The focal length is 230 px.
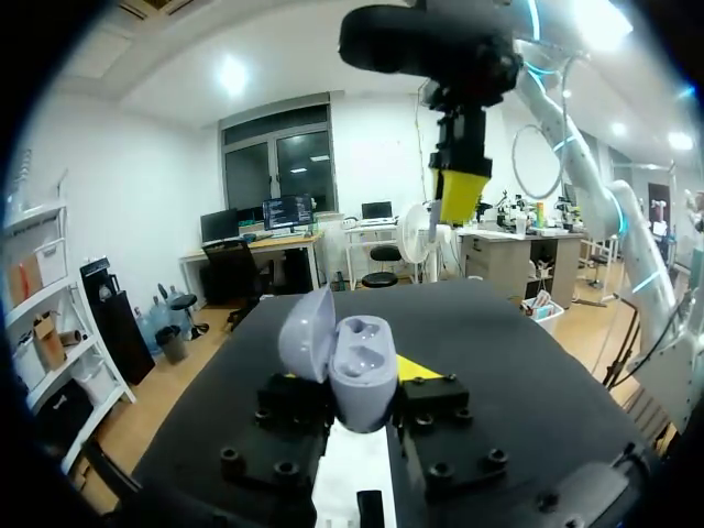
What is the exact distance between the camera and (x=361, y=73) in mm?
1845

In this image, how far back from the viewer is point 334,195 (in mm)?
2770

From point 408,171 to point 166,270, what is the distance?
3.029 m

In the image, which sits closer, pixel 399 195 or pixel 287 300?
pixel 287 300

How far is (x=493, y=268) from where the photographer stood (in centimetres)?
135.0

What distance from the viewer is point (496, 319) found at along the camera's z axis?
42.4 cm

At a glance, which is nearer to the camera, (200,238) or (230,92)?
(230,92)

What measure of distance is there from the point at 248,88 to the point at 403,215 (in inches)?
90.64

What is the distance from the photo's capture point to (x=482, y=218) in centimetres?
197.8

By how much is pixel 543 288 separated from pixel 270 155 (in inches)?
134.96

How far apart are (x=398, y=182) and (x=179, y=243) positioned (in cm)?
273.2

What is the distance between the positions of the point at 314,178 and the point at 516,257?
97.21 inches

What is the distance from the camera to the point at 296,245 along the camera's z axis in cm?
203.0

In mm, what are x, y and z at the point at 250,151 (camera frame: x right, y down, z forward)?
(-1569, -1650, 2665)

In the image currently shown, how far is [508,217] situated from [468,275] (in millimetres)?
936

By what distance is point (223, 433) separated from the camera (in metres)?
0.205

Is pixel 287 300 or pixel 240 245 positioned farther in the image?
pixel 240 245

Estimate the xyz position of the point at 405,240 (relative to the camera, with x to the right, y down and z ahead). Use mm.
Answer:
(220, -147, 1168)

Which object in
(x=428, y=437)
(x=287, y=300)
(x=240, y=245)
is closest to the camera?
(x=428, y=437)

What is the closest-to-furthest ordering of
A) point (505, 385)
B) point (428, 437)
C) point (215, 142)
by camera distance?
1. point (428, 437)
2. point (505, 385)
3. point (215, 142)

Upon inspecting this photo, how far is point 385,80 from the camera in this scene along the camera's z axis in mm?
2047

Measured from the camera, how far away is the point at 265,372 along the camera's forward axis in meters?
0.342

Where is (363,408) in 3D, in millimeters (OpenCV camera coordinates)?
(1, 60, 87)
